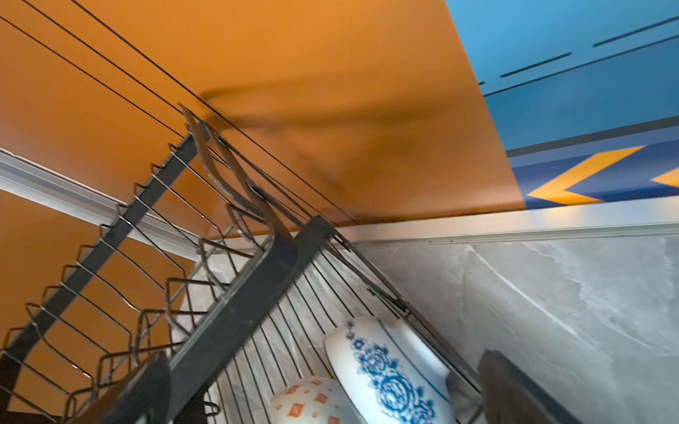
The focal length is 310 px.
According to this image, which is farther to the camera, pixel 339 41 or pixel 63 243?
pixel 63 243

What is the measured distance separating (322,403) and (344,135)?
19.7 cm

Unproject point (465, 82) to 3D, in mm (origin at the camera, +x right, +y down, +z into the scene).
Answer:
(82, -80, 203)

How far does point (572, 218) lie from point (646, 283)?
0.221ft

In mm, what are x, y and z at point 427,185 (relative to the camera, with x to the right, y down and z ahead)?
(88, -26, 322)

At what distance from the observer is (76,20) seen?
0.204 meters

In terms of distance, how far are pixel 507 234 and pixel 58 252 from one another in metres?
0.656

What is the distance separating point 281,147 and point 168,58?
0.389ft

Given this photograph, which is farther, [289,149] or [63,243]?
[63,243]

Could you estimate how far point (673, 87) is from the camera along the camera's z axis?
18.5cm

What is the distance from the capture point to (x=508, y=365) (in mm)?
88

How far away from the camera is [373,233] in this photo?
1.343 ft

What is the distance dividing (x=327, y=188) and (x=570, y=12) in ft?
0.841

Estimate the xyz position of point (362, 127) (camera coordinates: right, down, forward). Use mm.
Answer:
(18, -67, 259)

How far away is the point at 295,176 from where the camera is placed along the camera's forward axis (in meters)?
0.354

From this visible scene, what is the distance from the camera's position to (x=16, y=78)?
0.906 ft

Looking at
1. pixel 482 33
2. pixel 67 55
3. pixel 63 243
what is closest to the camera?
pixel 482 33

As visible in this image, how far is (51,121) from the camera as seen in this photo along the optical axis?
1.104 feet

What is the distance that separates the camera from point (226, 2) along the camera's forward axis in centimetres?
17.7

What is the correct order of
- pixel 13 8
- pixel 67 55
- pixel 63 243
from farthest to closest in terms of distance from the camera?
pixel 63 243
pixel 67 55
pixel 13 8

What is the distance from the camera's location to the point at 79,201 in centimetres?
50.9

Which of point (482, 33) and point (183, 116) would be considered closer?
point (482, 33)

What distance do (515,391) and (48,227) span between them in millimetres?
662
